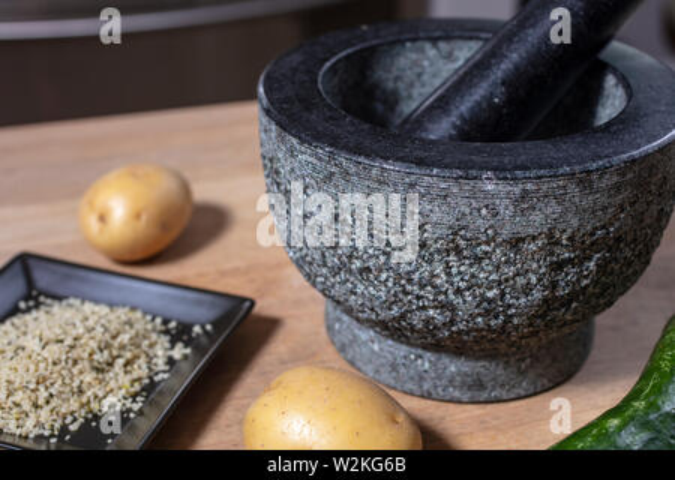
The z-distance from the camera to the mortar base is 50 cm.
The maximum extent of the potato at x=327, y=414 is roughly 6 cm.
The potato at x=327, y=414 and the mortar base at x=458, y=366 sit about 8 cm from each other.
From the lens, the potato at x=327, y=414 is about 44 cm away.
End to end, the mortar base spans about 9 cm.
